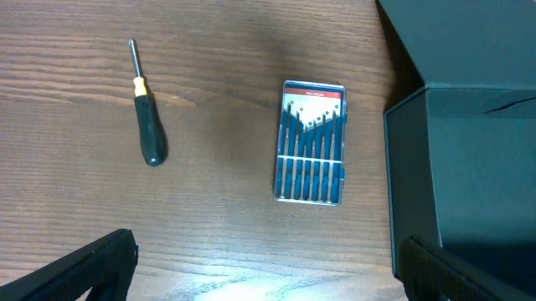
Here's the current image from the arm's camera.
Estimate the real-world distance between the screwdriver located at [152, 130] and the bit case located at [310, 162]. (Unit: centimeters)
Answer:
16.9 cm
Measure the width of the bit case located at [310, 162] from the image. (Unit: centimeters)
Answer:
7.1 cm
Please estimate the real-world length of the bit case located at [310, 162], taking its longest visible dimension. (Unit: centimeters)
Answer:
13.4 cm
